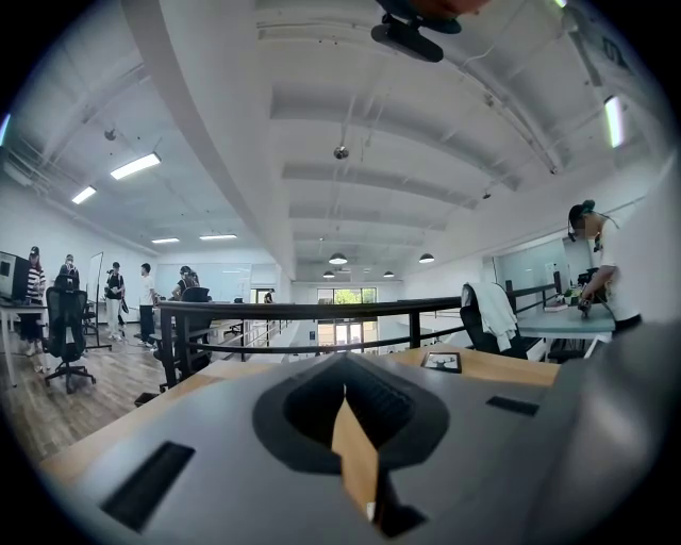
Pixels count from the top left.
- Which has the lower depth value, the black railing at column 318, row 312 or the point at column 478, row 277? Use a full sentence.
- For the black railing at column 318, row 312 versus the point at column 478, row 277, closer to the camera is the black railing at column 318, row 312.
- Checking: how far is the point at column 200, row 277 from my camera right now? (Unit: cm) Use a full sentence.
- In camera coordinates, the point at column 200, row 277 has a depth of 427 centimetres.
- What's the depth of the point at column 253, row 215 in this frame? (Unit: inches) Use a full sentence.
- Relative to the camera, the point at column 253, row 215 sits at a depth of 78 inches.
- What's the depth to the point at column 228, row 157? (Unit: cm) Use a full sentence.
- The depth of the point at column 228, row 157 is 108 centimetres.
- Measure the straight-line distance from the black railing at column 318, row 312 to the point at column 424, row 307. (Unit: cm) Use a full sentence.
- The point at column 424, row 307 lies at a distance from the black railing at column 318, row 312 of about 64 centimetres.
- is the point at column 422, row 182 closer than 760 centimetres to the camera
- Yes.
